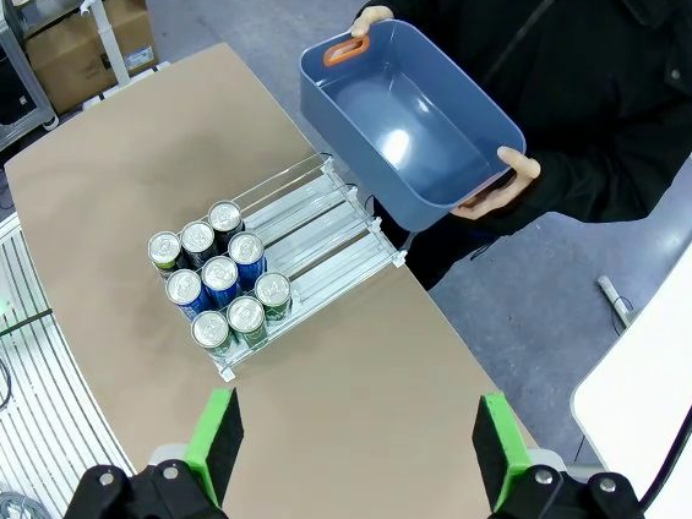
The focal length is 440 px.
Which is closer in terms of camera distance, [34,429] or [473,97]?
[473,97]

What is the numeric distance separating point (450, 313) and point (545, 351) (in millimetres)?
480

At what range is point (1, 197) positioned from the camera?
162.0 cm

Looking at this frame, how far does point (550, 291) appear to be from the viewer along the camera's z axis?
1862 mm

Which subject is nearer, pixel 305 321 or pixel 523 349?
pixel 305 321

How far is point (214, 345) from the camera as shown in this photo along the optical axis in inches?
22.50

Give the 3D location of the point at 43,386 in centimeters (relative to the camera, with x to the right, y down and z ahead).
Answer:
(-63.6, 25.8, 74.4)

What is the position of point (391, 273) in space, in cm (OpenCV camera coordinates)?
(8.2, 2.5, 79.3)

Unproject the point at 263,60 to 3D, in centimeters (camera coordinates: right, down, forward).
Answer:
(-41.0, -100.1, 203.7)

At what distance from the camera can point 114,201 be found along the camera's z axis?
77.1cm

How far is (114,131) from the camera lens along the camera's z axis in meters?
0.825

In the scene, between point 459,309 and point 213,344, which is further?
point 459,309

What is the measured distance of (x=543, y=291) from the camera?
1858 mm

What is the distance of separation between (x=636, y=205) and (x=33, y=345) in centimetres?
117.6

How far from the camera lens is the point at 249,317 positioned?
591 mm

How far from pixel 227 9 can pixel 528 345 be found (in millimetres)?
2336

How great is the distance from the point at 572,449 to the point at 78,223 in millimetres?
1962

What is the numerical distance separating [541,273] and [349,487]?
1557 mm

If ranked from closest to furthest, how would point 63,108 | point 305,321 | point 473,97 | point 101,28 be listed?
point 473,97
point 305,321
point 101,28
point 63,108

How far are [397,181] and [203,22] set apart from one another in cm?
217.1

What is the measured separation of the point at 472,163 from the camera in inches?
24.00

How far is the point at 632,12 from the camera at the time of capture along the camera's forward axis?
1.352ft

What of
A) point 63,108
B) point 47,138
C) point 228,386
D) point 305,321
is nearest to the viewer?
point 228,386
